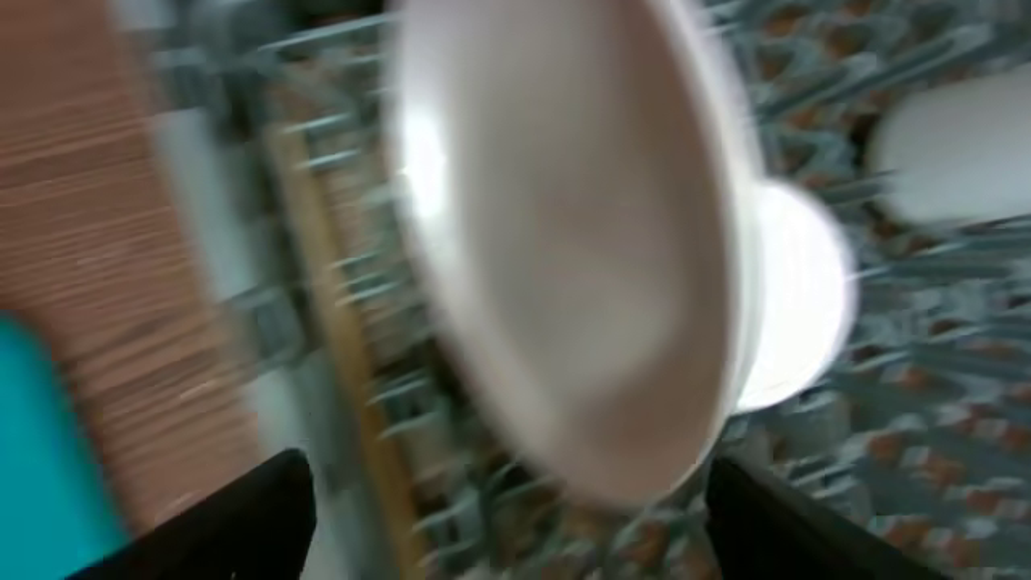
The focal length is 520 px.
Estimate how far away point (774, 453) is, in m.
0.296
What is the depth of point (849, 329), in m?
0.298
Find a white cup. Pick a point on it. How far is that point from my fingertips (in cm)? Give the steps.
Where the fingertips would meet: at (509, 480), depth: about 9.5 cm
White cup: at (967, 145), depth: about 22.9 cm
Forward = object depth - fingertip depth = 22.9 - 9.5 = 13.4 cm
Right of the fingertips: about 20.2 cm
Down from the fingertips: about -9.8 cm
Straight-line distance = sqrt(forward^2 + right^2 + down^2) = sqrt(13.4^2 + 20.2^2 + (-9.8)^2) = 26.1 cm
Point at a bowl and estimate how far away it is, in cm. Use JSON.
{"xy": [799, 306], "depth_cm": 21.3}
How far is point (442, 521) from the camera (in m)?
0.274
